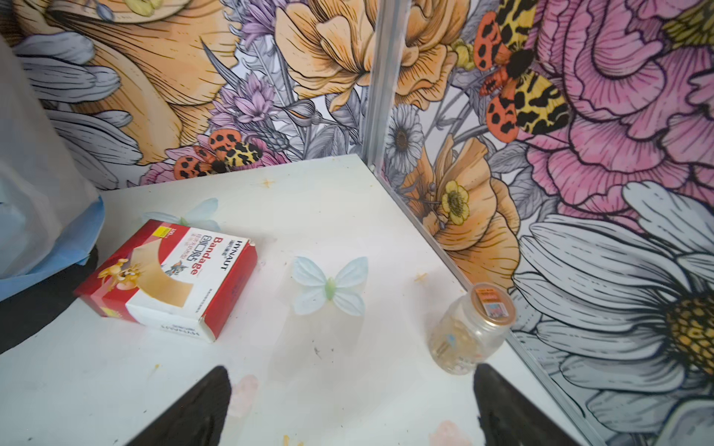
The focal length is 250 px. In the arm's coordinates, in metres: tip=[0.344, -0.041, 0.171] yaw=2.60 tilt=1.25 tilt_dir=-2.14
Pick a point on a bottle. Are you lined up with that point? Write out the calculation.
Bottle: at (469, 333)
Spot straight below the gripper: (338, 444)
Error right in the picture ~ 0.108 m
Error up in the picture ~ 0.064 m
Picture right, in the arm's axes = (cos(yaw), sin(yaw)) = (cos(2.60), sin(2.60)) = (-0.857, 0.516)
Picture up, in the arm's axes = (-sin(yaw), cos(yaw)) = (-0.516, -0.857)
Move = error right * picture right + error up * picture up = 0.108 * (-0.857, 0.516) + 0.064 * (-0.516, -0.857) = (-0.126, 0.001) m
Goal = tip + move = (0.344, -0.041) + (-0.126, 0.001) = (0.218, -0.040) m
Distance to move = sqrt((-0.126)**2 + 0.001**2) = 0.126 m
Lined up (within 0.02 m)? 0.126 >= 0.02, so no
